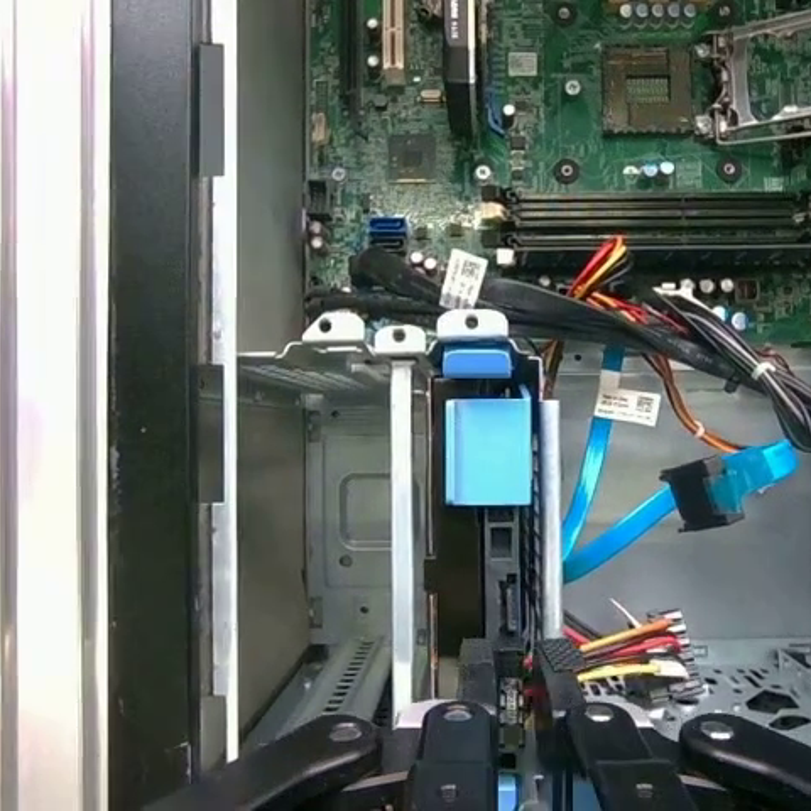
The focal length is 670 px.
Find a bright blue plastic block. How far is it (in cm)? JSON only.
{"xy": [487, 431], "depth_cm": 16.5}
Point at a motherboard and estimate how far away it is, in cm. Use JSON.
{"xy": [517, 134], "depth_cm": 30.9}
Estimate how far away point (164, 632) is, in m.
0.147
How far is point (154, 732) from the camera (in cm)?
14.6
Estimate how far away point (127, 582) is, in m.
0.147
